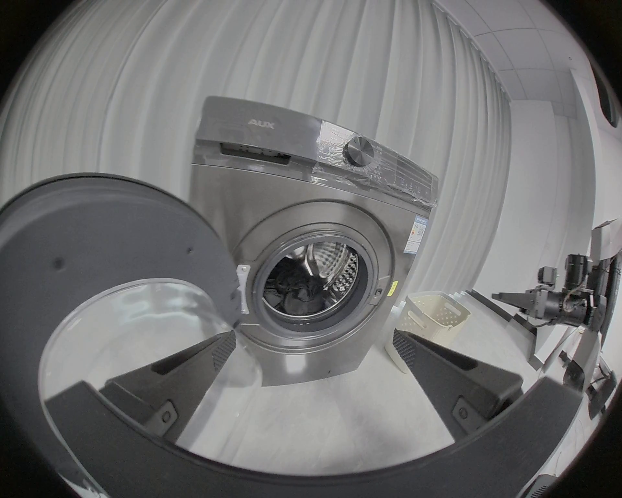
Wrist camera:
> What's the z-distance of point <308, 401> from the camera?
approx. 500 mm
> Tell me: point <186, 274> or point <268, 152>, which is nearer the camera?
point <186, 274>
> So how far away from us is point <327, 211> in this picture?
approx. 333 mm
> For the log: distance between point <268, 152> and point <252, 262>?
approx. 210 mm
